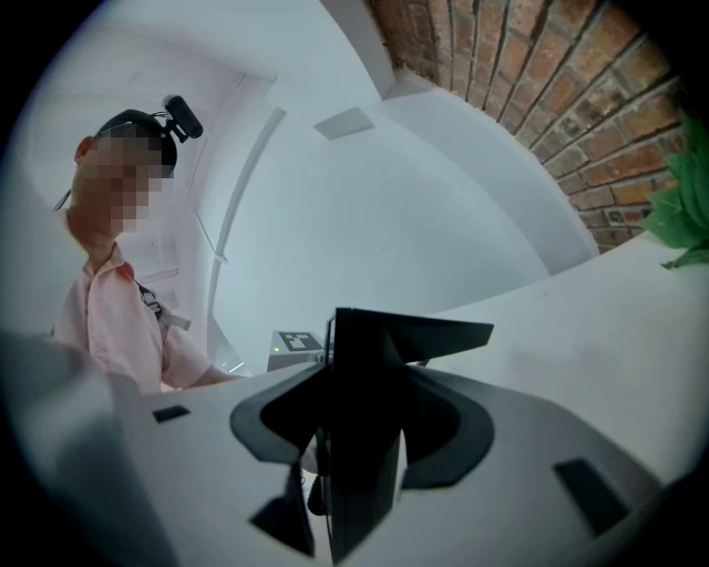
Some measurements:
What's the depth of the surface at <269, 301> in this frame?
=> Approx. 109.1 centimeters
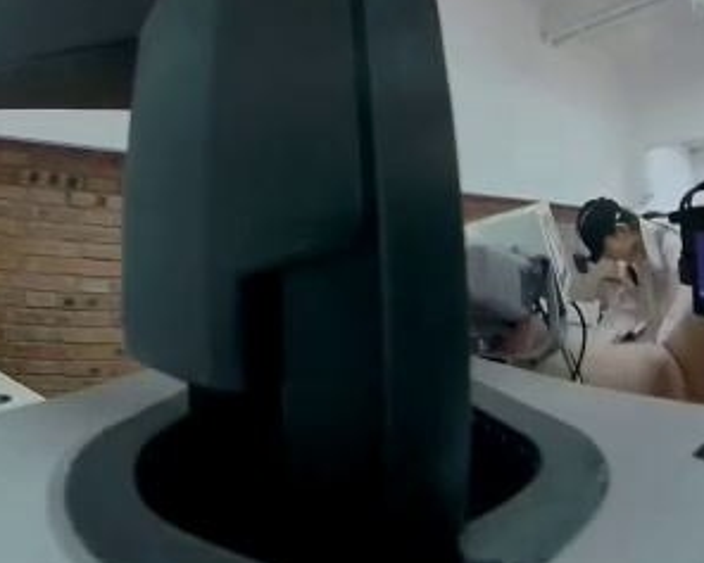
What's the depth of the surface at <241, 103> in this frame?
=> Approx. 6.2 centimeters
